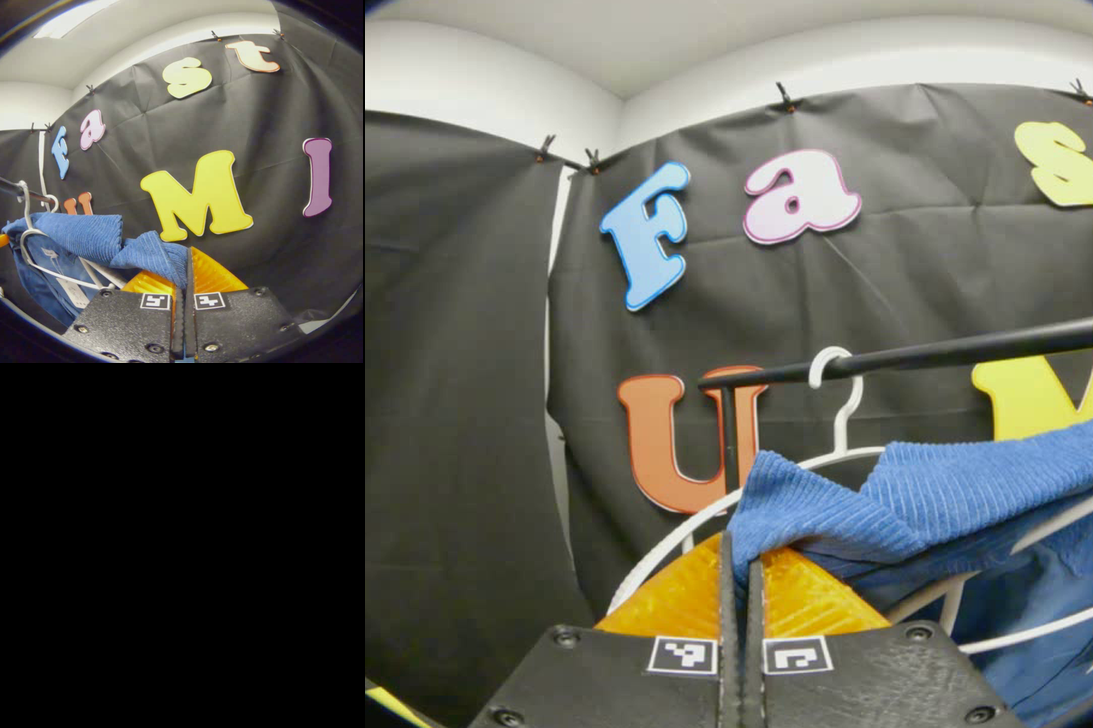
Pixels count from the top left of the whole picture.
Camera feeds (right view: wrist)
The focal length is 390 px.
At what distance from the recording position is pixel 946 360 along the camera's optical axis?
19.3 cm

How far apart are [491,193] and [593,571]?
92.7cm

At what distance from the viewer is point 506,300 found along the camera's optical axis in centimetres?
64.0

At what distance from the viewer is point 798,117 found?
61.8 centimetres

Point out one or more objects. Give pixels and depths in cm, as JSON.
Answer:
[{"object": "blue ribbed cloth", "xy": [986, 485], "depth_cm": 10.5}, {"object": "black rail", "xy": [998, 344], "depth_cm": 16.3}]

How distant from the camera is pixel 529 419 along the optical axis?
2.094ft

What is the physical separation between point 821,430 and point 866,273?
0.279 meters

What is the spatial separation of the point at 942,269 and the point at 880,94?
1.562 feet

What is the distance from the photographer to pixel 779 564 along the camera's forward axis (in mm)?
106

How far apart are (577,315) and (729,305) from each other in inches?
12.09

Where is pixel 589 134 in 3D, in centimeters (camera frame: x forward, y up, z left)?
(130.7, 113.5, 62.2)

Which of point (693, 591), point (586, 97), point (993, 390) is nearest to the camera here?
point (693, 591)

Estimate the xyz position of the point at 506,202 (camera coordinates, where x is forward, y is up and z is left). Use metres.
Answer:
(0.650, 0.389, 0.479)

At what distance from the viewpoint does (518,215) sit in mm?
672

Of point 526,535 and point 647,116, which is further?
point 647,116

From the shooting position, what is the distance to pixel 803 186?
0.594 meters

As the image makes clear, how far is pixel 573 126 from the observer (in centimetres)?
124.8

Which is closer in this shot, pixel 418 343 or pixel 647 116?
pixel 418 343
